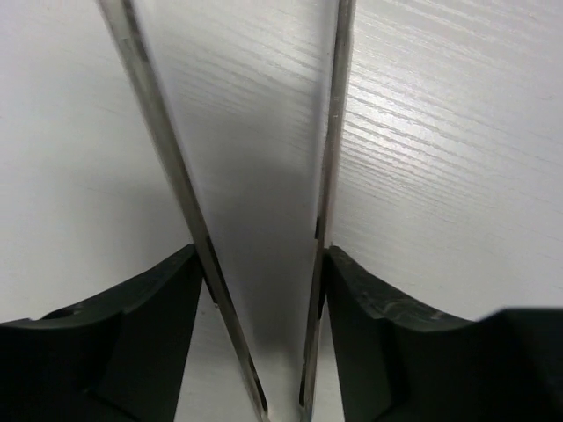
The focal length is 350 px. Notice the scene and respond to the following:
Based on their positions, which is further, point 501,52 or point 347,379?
point 501,52

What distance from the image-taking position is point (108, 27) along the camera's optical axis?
13.0 centimetres

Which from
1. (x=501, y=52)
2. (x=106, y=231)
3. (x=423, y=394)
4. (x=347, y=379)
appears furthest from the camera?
(x=106, y=231)

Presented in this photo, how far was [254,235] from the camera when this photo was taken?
0.150 meters

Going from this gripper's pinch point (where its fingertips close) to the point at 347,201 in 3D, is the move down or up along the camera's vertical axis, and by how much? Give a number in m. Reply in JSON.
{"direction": "up", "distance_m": 0.022}

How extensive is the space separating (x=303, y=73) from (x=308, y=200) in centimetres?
5.1

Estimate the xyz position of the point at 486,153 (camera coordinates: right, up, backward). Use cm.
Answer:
(8.7, 2.5, -14.0)

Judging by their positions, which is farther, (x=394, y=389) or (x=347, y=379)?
(x=347, y=379)

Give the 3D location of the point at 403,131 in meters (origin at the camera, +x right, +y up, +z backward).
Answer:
(0.052, 0.033, -0.138)

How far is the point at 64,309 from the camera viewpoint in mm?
82

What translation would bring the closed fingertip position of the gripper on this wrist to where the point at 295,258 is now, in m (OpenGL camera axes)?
(0.014, -0.003, -0.003)

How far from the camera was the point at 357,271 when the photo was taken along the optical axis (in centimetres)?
11.0

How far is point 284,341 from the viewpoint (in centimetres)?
16.4

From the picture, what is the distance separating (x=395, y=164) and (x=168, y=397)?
118 millimetres

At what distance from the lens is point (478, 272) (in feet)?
0.502

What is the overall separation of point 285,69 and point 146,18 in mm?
56

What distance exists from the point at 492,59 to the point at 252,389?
0.180m

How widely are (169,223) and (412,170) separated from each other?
10.5 cm

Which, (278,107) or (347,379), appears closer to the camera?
(347,379)

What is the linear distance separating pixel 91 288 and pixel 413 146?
0.156 meters

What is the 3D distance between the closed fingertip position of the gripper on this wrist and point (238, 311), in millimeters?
32

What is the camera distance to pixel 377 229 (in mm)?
149

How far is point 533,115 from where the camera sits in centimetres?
13.6

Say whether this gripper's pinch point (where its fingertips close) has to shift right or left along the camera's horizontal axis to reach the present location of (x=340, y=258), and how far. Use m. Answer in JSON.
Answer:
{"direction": "right", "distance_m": 0.029}

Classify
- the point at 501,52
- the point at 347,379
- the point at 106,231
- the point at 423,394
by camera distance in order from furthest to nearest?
the point at 106,231
the point at 501,52
the point at 347,379
the point at 423,394

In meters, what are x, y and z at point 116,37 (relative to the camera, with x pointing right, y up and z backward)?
(-0.061, 0.068, -0.131)

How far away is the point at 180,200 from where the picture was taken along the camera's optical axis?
0.483ft
